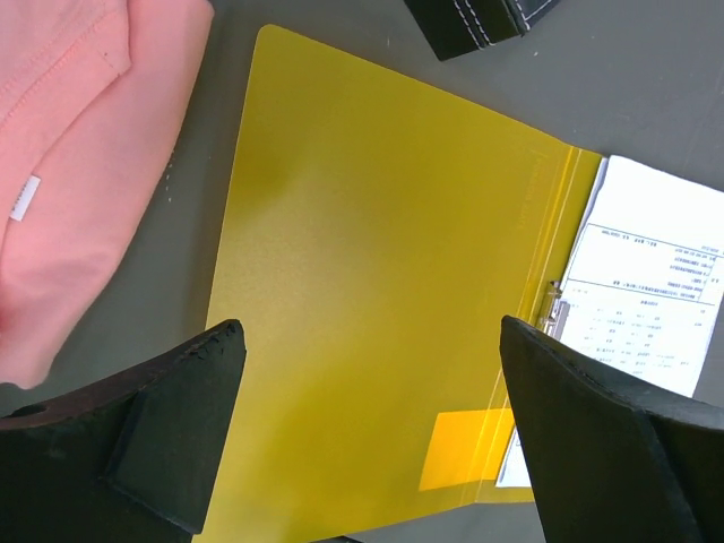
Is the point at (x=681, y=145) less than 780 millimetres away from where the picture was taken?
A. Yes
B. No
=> A. Yes
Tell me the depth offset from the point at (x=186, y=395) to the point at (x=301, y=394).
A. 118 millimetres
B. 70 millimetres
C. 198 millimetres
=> C. 198 millimetres
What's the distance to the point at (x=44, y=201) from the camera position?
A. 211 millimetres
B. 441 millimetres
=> A. 211 millimetres
